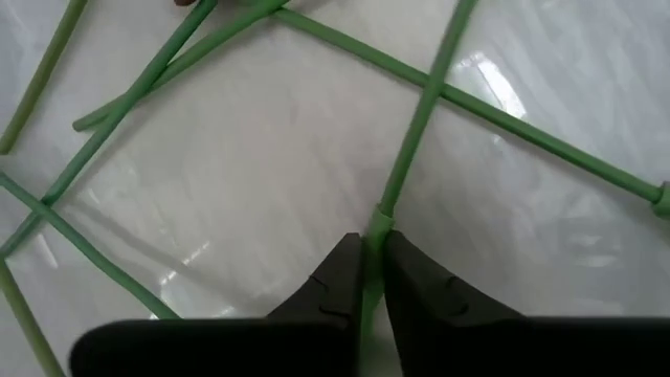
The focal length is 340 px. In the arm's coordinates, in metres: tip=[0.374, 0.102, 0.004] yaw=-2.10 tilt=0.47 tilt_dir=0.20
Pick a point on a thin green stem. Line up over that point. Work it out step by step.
Thin green stem: at (387, 211)
Where the gripper would land: (377, 244)
Gap right in the picture: about 0.005 m
Gap up in the picture: about 0.012 m
Picture right, in the arm's axes = (cos(yaw), sin(yaw)) = (cos(-2.10), sin(-2.10)) = (-0.505, -0.863)
Picture up, in the arm's axes = (-sin(yaw), cos(yaw)) = (0.863, -0.505)
Move = gap right * picture right + gap up * picture up = 0.005 * (-0.505, -0.863) + 0.012 * (0.863, -0.505) = (0.008, -0.010) m
Goal = tip + move = (0.374, 0.102) + (0.008, -0.010) = (0.382, 0.092) m
Distance to move = sqrt(0.008^2 + (-0.010)^2) = 0.013 m
Lined up before moving (within 0.02 m)? 0.013 < 0.02, so yes
